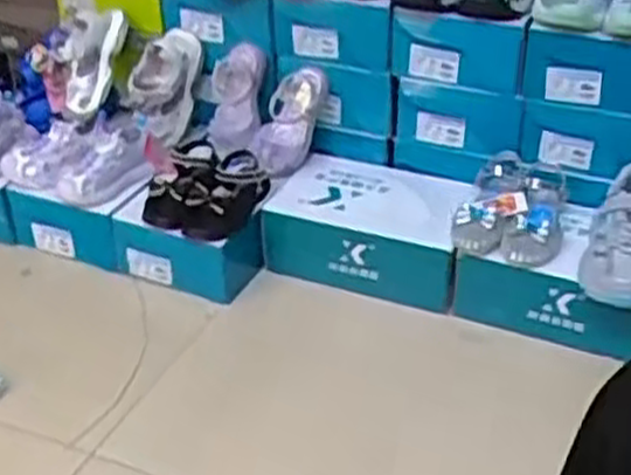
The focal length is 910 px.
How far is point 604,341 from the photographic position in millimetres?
1272

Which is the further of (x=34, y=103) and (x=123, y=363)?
(x=34, y=103)

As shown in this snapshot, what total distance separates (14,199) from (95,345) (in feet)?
0.997

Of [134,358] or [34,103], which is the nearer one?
[134,358]

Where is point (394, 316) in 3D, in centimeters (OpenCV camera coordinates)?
(12.3, 12.2, 140.9)

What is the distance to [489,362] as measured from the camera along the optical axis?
4.429 feet

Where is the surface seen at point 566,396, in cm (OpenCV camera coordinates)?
(36.8, 23.3, 131.9)

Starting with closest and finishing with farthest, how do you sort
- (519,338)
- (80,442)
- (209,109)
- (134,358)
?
1. (80,442)
2. (519,338)
3. (134,358)
4. (209,109)

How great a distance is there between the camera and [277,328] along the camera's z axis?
142.5cm

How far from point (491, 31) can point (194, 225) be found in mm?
544

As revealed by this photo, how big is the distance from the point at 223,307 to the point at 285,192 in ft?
0.737

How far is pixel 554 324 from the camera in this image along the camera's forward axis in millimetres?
1310

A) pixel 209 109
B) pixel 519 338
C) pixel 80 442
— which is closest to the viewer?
pixel 80 442

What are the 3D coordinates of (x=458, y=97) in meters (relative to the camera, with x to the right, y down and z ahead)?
(0.234, -0.229, 1.476)

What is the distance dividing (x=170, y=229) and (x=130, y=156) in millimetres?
292

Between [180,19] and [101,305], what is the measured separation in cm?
53.5

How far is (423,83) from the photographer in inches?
58.47

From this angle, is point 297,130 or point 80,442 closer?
point 80,442

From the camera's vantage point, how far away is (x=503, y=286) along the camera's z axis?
1.334 m

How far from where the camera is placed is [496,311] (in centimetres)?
136.1

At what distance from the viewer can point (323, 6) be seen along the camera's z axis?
1.489m

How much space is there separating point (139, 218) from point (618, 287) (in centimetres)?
74.6

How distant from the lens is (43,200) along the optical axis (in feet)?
5.084
